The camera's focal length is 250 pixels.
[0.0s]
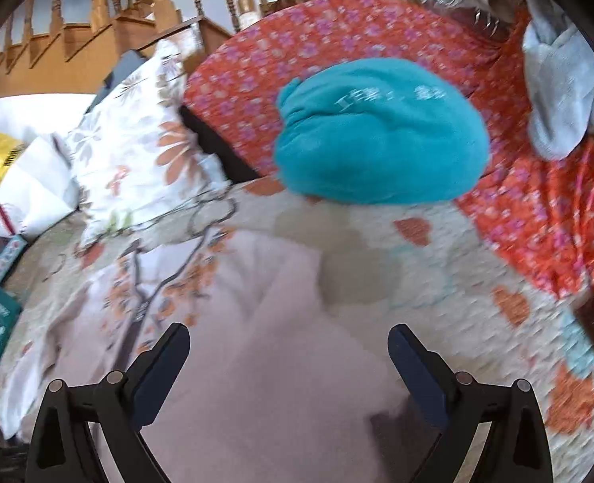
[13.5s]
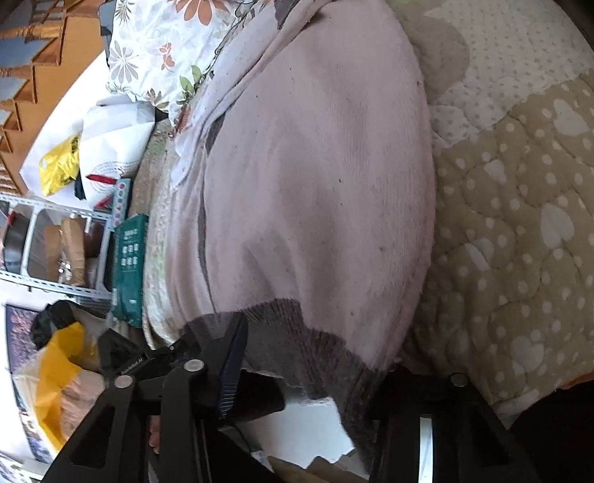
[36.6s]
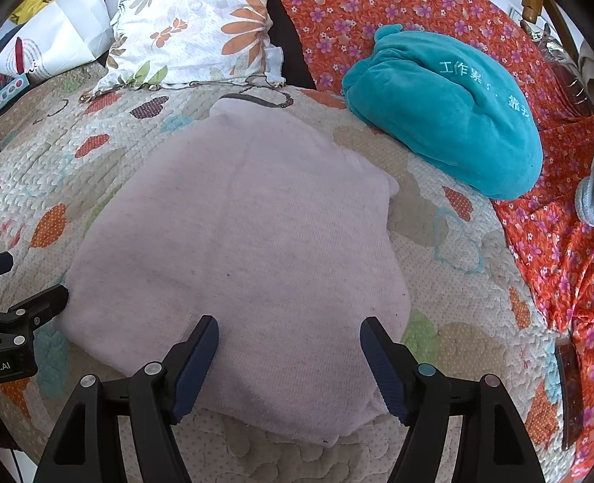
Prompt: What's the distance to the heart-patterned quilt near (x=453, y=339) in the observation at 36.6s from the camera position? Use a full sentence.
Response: From the lens, the heart-patterned quilt near (x=453, y=339) in the observation at 36.6s is about 166 millimeters away.

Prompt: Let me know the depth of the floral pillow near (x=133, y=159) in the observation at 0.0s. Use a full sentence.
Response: Measured from the camera, the floral pillow near (x=133, y=159) in the observation at 0.0s is 353 millimeters away.

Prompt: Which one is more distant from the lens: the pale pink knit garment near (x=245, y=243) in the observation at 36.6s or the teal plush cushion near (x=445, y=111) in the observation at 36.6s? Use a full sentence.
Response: Comparing the teal plush cushion near (x=445, y=111) in the observation at 36.6s and the pale pink knit garment near (x=245, y=243) in the observation at 36.6s, the more distant object is the teal plush cushion.

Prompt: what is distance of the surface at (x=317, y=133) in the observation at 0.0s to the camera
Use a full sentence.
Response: The estimated depth of the surface at (x=317, y=133) in the observation at 0.0s from the camera is 294 millimeters.

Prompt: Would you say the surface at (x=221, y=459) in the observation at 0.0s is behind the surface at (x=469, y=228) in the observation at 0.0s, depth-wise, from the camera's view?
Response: no

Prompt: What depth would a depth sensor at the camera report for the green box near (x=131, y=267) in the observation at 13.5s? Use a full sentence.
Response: The distance from the camera to the green box near (x=131, y=267) in the observation at 13.5s comes out to 592 millimeters.

